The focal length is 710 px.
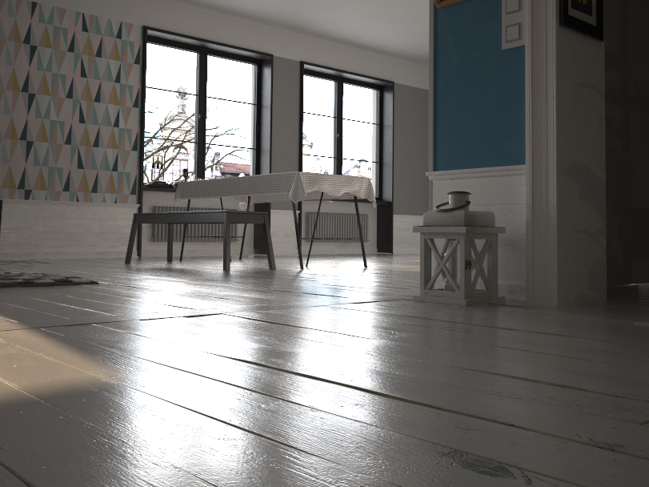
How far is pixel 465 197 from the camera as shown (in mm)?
3033

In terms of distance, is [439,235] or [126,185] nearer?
[439,235]

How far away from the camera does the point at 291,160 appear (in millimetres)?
9409

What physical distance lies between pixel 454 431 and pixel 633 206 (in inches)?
147

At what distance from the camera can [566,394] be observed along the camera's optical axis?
4.25 ft

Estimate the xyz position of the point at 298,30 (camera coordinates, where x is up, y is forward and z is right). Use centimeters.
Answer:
(284, 928, -35)

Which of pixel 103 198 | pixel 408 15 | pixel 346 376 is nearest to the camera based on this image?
pixel 346 376

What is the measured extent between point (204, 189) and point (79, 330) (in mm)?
4670

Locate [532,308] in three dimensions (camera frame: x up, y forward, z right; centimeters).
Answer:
(-26, 280, 82)

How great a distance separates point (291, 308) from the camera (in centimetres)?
273

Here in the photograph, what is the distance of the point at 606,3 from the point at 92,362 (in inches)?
147

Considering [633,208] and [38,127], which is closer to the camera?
[633,208]

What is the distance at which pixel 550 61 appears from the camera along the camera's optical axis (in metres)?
2.92

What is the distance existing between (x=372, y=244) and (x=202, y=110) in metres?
3.48

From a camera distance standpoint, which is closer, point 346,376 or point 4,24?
point 346,376

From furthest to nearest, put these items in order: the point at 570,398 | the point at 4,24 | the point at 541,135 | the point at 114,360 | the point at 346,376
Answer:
1. the point at 4,24
2. the point at 541,135
3. the point at 114,360
4. the point at 346,376
5. the point at 570,398

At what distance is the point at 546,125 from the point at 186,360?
6.48ft

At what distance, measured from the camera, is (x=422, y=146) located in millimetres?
11146

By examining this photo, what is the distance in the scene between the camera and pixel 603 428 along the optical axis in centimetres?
106

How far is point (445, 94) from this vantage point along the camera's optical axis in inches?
133

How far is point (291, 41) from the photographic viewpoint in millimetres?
9371

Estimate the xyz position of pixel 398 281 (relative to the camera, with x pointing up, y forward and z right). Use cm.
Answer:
(-23, 436, 46)

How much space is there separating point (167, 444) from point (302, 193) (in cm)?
465
